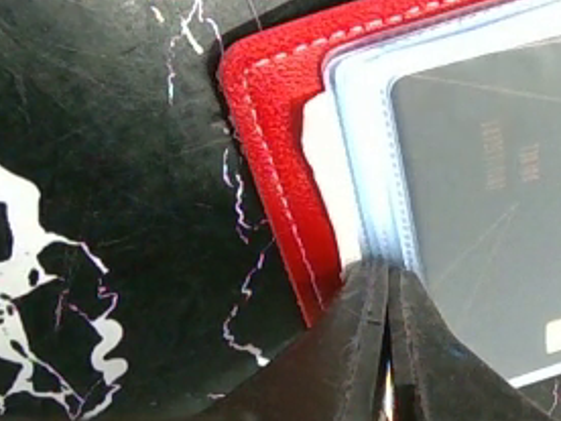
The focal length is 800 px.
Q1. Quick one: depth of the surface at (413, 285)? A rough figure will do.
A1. Roughly 13 cm.

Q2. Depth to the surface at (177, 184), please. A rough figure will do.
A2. Roughly 12 cm.

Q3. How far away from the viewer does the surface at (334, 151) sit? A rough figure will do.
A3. Roughly 12 cm.

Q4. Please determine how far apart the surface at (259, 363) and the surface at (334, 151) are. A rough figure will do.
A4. Roughly 5 cm.

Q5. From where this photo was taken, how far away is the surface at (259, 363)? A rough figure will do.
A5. Roughly 15 cm.

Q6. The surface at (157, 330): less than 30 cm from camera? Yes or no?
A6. Yes.

